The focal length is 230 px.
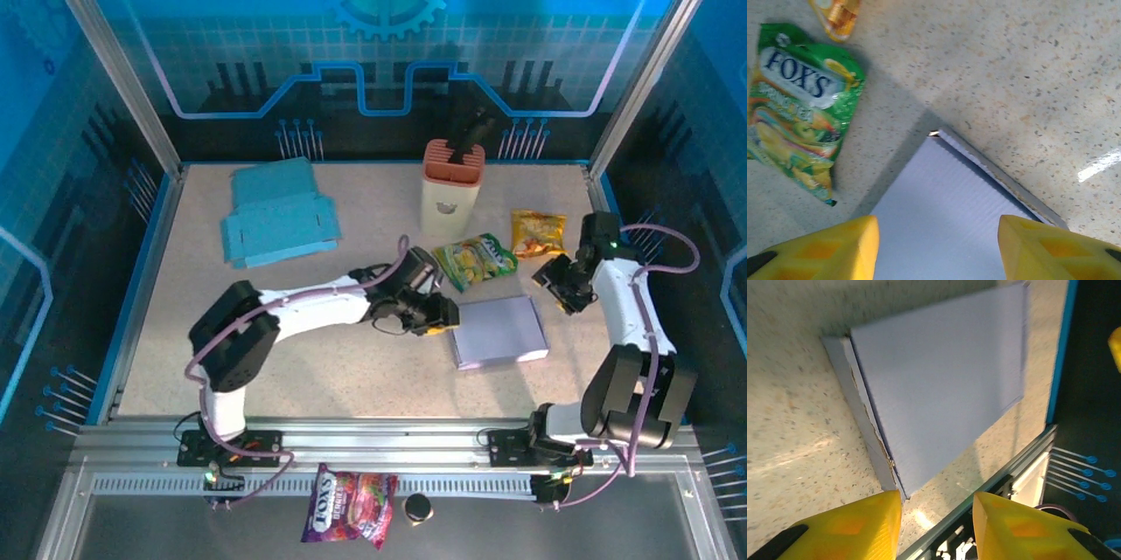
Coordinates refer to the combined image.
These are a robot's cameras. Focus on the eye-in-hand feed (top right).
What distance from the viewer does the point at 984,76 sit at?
0.592 feet

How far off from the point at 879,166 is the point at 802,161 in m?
0.072

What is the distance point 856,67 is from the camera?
18.8 cm

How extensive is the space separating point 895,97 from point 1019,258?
0.170m

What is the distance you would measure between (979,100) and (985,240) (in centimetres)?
11.3

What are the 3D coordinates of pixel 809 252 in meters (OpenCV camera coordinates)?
(-0.039, 0.034, 0.070)

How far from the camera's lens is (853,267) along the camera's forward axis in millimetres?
68

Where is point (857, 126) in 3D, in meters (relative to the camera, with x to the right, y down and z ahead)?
(-0.077, -0.016, 0.229)

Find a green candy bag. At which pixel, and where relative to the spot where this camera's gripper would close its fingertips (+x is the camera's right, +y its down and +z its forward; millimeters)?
[799,111], offset (-122, -63, 110)

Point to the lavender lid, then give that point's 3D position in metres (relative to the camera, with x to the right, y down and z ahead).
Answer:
(946,221), at (0.009, 0.067, 0.191)

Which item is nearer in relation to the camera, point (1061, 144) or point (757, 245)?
point (1061, 144)

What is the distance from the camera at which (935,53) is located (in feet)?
0.613

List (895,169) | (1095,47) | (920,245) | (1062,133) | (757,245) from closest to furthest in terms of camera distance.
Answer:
1. (1095,47)
2. (1062,133)
3. (920,245)
4. (895,169)
5. (757,245)

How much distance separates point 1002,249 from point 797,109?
0.202m

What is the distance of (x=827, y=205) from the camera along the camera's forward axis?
27.5 centimetres

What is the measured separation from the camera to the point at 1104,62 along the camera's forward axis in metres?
0.154

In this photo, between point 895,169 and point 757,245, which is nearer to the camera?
point 895,169

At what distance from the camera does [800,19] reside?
0.708ft

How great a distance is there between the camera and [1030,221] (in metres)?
0.083
